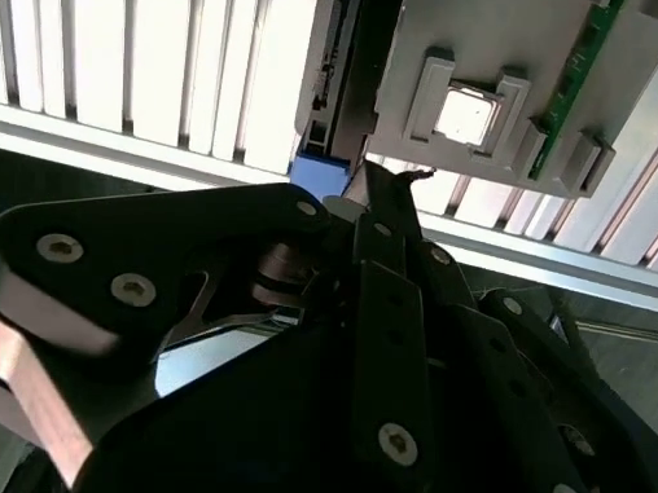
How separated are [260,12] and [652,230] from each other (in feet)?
1.033

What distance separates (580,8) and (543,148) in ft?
0.266

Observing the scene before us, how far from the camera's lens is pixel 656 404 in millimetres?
1465

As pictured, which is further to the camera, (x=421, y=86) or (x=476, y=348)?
(x=421, y=86)

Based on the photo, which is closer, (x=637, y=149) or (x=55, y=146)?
(x=637, y=149)

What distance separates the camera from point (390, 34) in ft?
0.535

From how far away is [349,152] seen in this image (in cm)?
18.8

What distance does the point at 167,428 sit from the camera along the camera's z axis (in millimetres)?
62

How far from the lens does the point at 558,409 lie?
0.102m

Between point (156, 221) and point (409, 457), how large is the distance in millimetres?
57

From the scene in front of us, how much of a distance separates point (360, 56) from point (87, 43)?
0.780 ft

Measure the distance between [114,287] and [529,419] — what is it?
0.212 feet

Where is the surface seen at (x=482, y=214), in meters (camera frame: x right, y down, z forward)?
(0.113, -0.024, 0.374)

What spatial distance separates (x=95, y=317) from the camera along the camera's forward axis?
6.8cm

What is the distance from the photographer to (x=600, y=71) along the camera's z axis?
0.302m

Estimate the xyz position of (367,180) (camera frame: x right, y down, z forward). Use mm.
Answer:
(11, -19, 149)

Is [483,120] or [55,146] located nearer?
[483,120]

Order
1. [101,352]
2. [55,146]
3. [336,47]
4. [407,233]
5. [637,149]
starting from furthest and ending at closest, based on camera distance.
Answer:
[55,146]
[637,149]
[336,47]
[407,233]
[101,352]

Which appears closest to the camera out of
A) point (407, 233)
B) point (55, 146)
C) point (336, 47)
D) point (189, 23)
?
point (407, 233)

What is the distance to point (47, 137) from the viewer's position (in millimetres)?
369

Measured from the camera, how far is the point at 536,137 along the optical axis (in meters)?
0.307

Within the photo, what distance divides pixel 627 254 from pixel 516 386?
0.356 meters

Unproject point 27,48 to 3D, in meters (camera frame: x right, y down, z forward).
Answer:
(-0.196, -0.129, 0.330)
